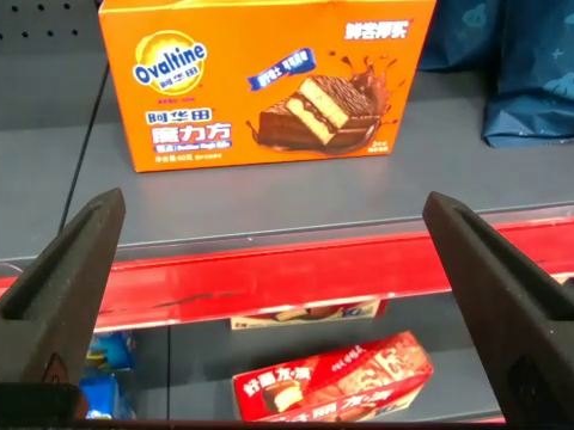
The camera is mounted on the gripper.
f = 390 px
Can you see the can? no
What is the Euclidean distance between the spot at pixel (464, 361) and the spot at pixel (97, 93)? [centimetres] 63.5
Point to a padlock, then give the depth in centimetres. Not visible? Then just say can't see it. can't see it
